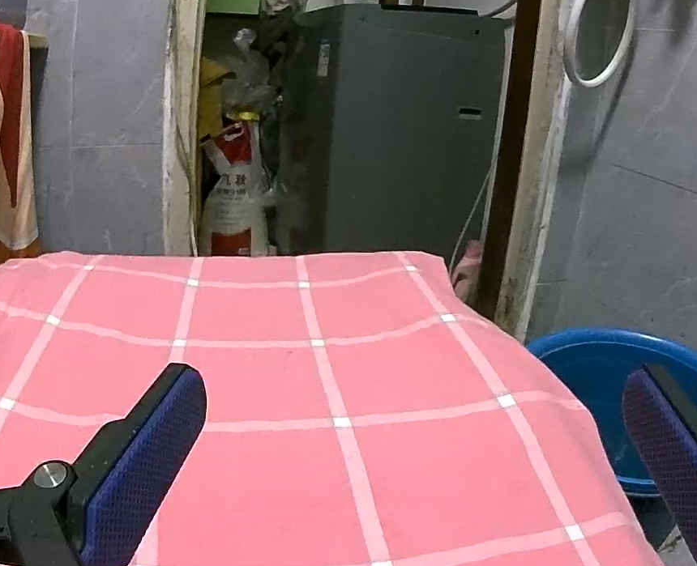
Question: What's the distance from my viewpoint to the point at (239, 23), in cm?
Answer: 163.7

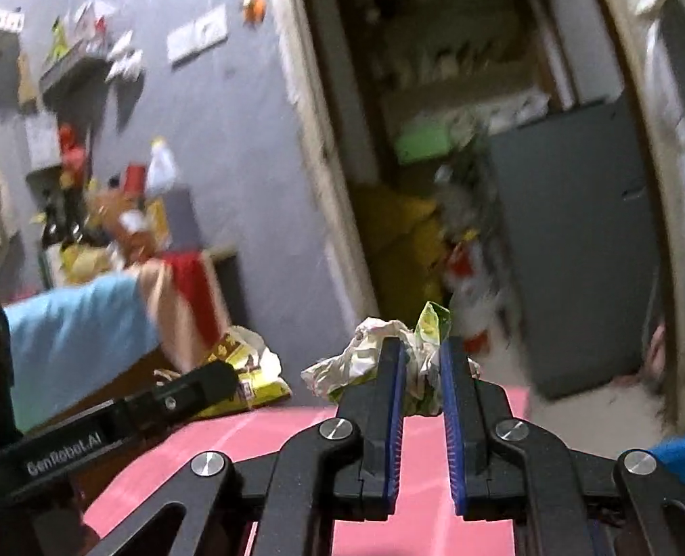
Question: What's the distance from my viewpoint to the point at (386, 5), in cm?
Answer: 183.7

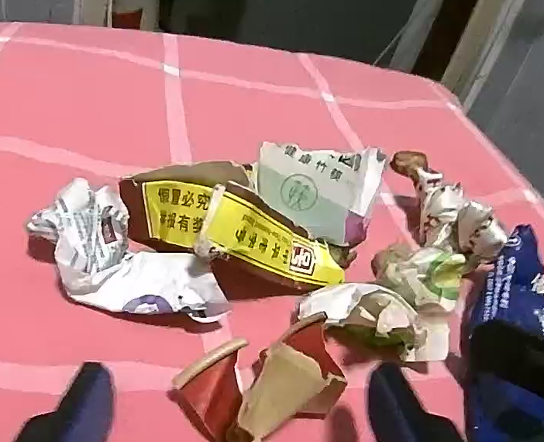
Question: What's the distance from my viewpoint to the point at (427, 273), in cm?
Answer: 16.4

